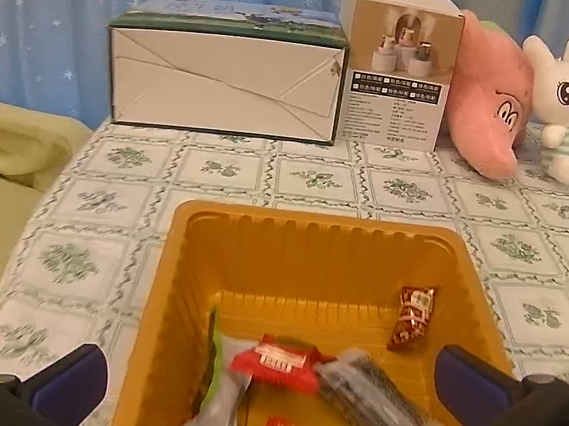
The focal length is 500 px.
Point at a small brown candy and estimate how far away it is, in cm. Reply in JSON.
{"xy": [413, 317], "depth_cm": 34.3}
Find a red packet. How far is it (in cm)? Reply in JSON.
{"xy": [279, 361], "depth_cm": 28.5}
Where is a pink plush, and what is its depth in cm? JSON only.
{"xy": [490, 106], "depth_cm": 57.3}
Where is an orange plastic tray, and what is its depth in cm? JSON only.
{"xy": [319, 233], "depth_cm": 36.1}
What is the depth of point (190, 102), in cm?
56.7
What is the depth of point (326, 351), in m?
0.34
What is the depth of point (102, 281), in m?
0.38
